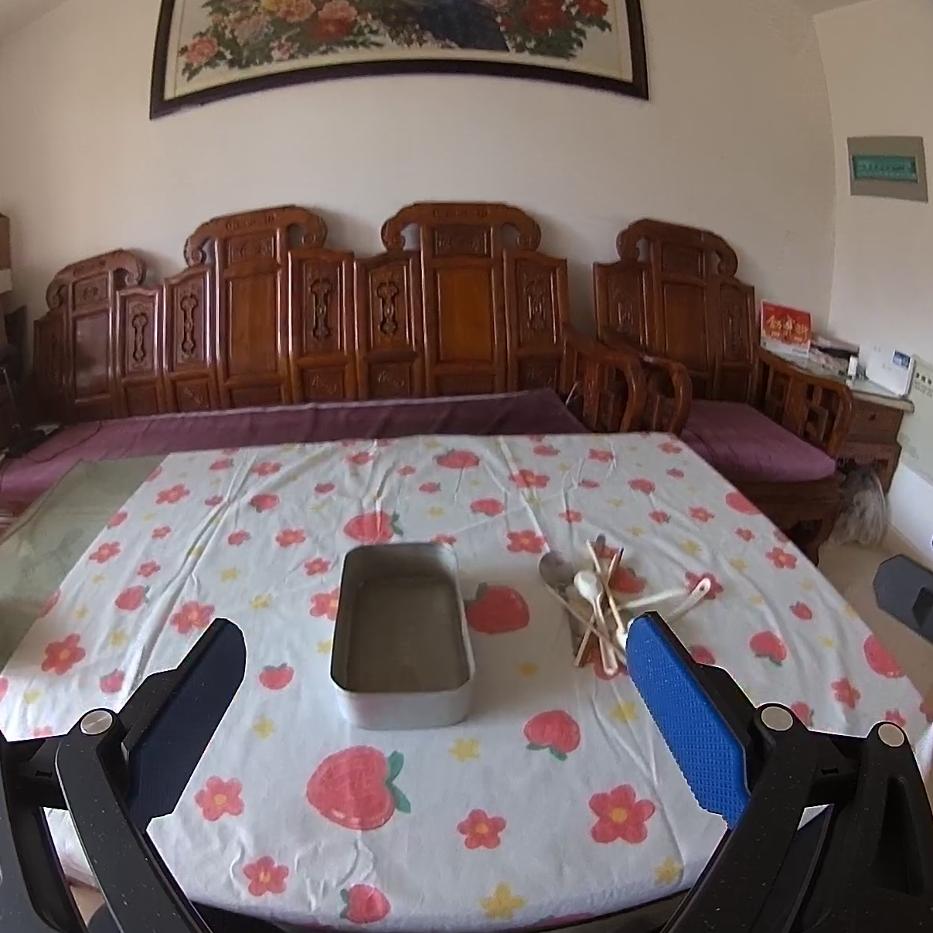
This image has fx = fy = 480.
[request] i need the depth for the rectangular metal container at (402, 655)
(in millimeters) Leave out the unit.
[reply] 451
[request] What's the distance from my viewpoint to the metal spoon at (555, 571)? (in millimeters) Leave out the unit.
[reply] 545
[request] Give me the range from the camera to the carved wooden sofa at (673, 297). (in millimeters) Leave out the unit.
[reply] 1446
